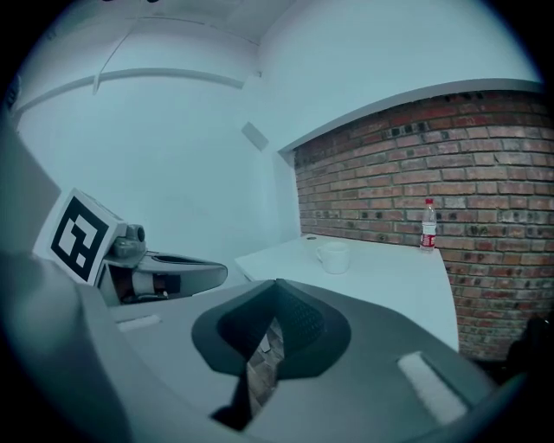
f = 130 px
Operator: Tell me the distance from the viewpoint to point (345, 117).
Robot: 50.5 centimeters
Operator: For this image, is the camera closer to point (307, 120) or not, when compared with point (322, 190)?
Robot: Yes
Operator: Which has the lower depth value, point (177, 236) or point (240, 99)?
Robot: Point (177, 236)
Operator: Of point (271, 253) and point (263, 115), which lies nearer to the camera?
Robot: Point (271, 253)
Operator: Can you measure point (307, 120) to point (240, 99)?
Robot: 67.2 centimeters
